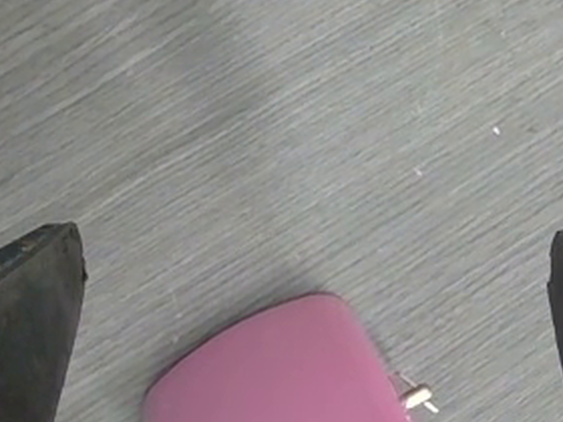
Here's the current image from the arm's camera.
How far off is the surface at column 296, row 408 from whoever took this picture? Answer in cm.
26.6

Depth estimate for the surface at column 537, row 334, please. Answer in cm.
35.2

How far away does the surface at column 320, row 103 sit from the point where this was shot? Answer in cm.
31.4

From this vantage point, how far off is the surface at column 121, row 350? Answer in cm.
32.0

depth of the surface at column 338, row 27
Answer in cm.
30.9

